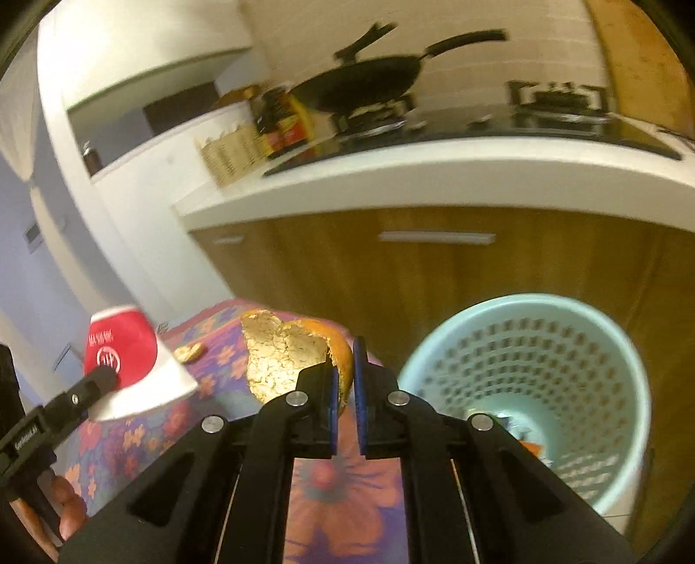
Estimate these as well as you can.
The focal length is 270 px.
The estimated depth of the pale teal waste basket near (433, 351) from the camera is 27.3 cm.
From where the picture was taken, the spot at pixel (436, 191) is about 26.1 cm away.
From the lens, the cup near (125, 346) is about 13.6 cm away.
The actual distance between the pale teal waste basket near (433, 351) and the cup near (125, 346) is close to 28.5 cm.
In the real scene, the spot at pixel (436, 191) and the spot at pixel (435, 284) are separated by 15.3 cm, point to point.
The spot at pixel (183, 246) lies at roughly 68.7 cm from the camera.
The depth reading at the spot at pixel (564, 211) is 20.1 cm.
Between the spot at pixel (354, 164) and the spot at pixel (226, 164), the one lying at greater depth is the spot at pixel (226, 164).
